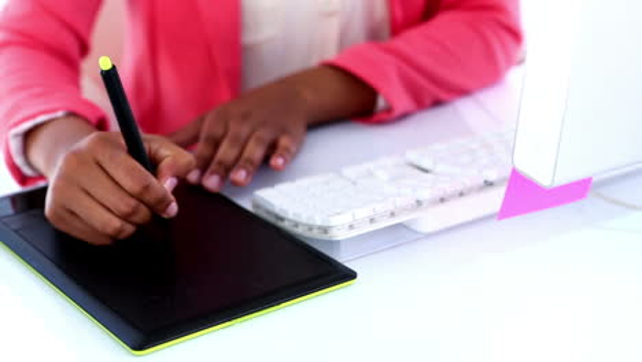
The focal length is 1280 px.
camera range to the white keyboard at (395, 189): 52.6 inches
